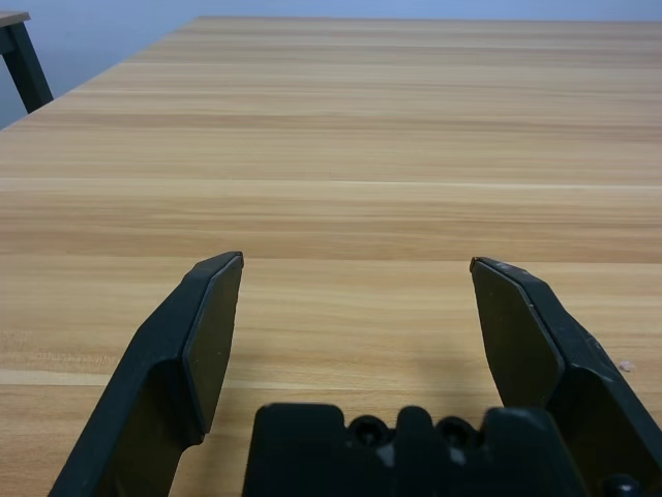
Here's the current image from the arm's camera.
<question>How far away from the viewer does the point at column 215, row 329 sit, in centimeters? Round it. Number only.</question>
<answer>10</answer>
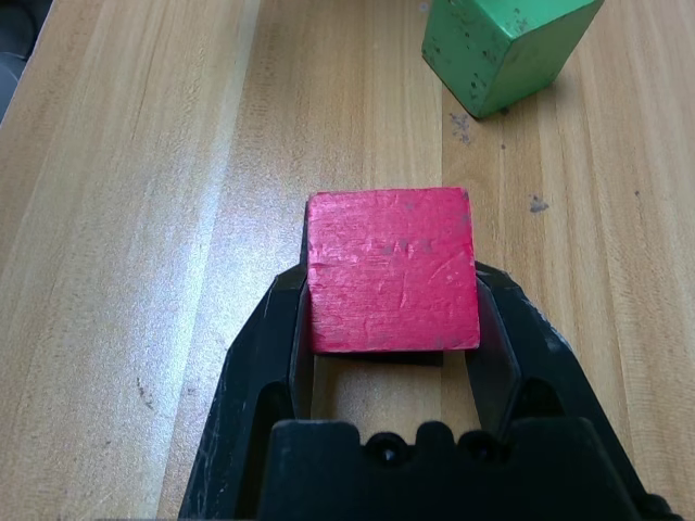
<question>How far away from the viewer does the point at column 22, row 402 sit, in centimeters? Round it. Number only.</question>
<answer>13</answer>
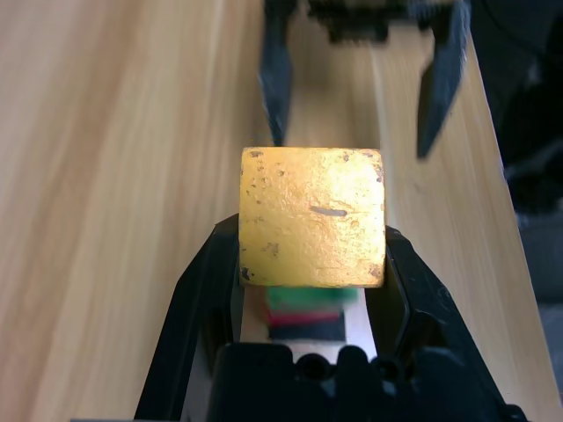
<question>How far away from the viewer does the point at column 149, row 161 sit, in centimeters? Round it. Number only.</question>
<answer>27</answer>
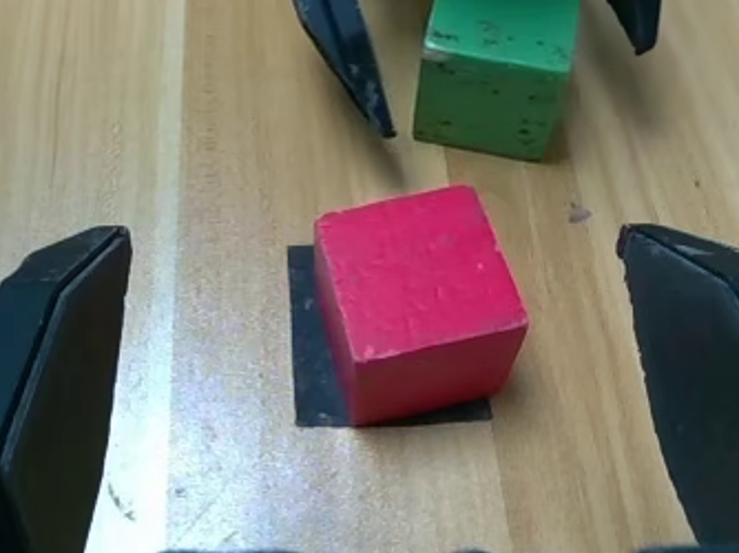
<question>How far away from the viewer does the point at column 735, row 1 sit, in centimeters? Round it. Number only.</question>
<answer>31</answer>
